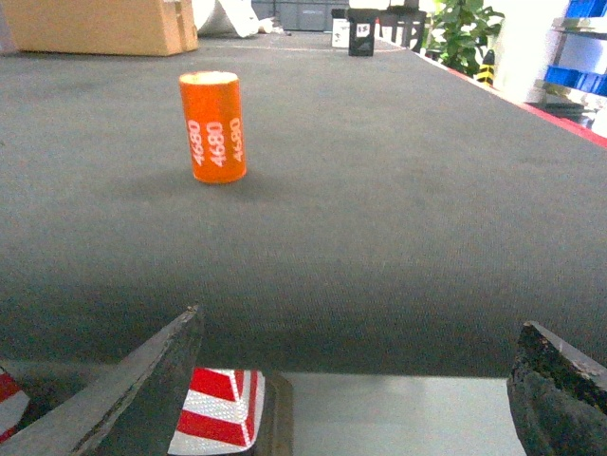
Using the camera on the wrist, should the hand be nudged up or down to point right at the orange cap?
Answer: Up.
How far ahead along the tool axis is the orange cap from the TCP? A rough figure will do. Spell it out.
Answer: Twenty-two centimetres.
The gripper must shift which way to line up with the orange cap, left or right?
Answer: Left.
